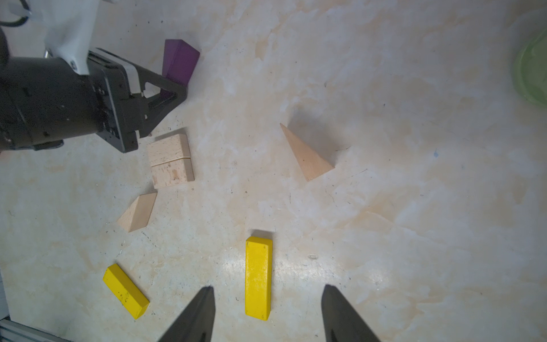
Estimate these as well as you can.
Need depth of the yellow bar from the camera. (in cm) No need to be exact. 22 centimetres
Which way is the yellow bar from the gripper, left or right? left
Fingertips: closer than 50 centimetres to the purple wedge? yes
